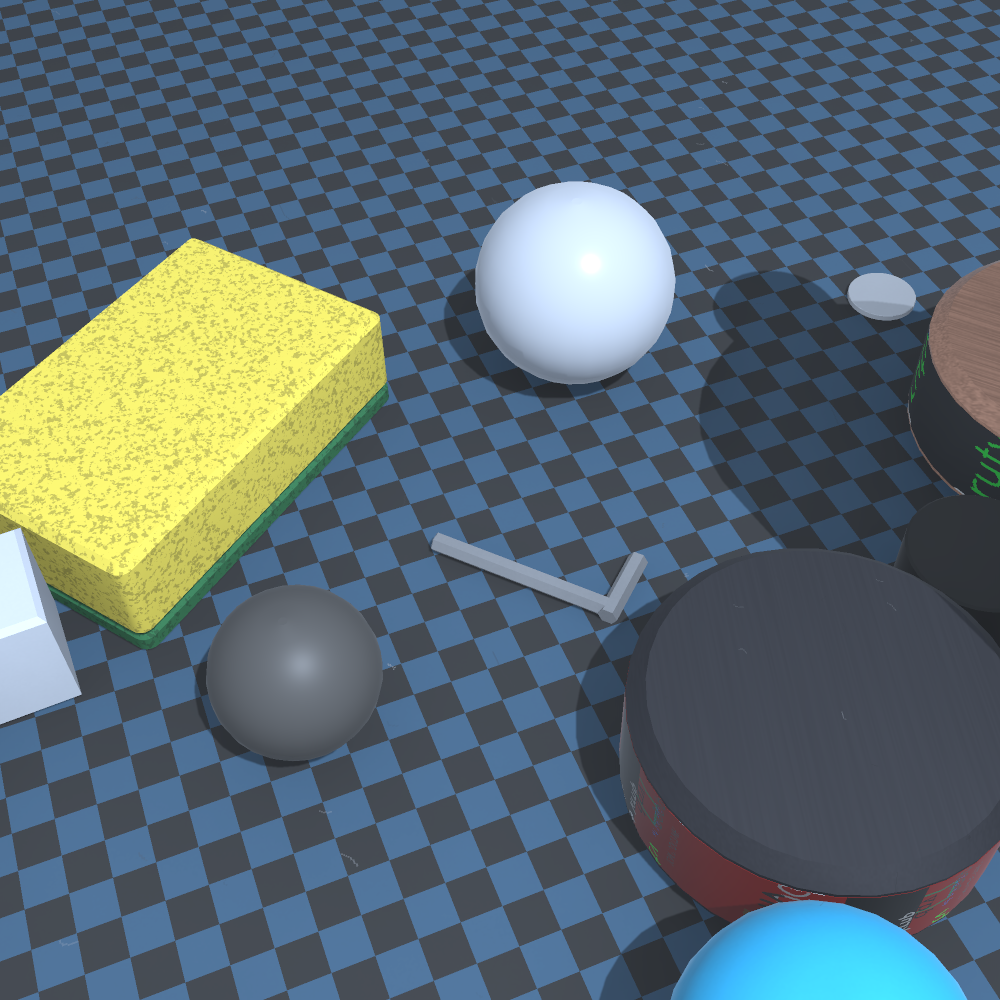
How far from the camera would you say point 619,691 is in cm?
31.8

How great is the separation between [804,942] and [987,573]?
12.4cm

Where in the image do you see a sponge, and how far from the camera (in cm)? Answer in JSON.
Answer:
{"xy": [180, 432], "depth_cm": 33.1}

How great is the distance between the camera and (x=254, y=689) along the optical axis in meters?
0.280

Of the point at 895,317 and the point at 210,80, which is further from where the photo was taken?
the point at 210,80

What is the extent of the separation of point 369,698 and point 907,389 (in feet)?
0.624

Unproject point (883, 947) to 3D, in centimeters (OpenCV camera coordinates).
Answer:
(6.5, 7.6, 22.2)

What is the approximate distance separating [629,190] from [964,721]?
239 millimetres

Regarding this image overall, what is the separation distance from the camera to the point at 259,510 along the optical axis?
0.344 meters

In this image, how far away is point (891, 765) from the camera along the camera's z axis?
0.264m

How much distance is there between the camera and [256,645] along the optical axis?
28.2cm

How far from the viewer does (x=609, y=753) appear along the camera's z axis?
0.307 m

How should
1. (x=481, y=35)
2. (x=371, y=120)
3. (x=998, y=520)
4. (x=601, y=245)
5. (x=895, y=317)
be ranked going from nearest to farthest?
(x=998, y=520)
(x=601, y=245)
(x=895, y=317)
(x=371, y=120)
(x=481, y=35)

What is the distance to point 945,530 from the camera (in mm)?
320

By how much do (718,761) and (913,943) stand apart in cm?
5.2

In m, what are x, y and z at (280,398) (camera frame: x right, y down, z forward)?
(-0.057, -0.026, 0.338)

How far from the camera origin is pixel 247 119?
48.0cm

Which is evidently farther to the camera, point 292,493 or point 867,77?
point 867,77
